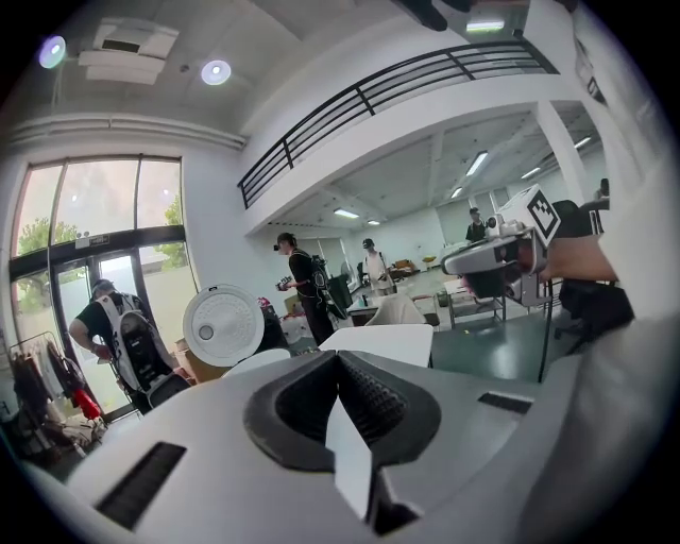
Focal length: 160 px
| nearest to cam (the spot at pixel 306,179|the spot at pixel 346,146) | the spot at pixel 346,146 |
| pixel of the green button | not in this picture |
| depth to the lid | 0.49 m |
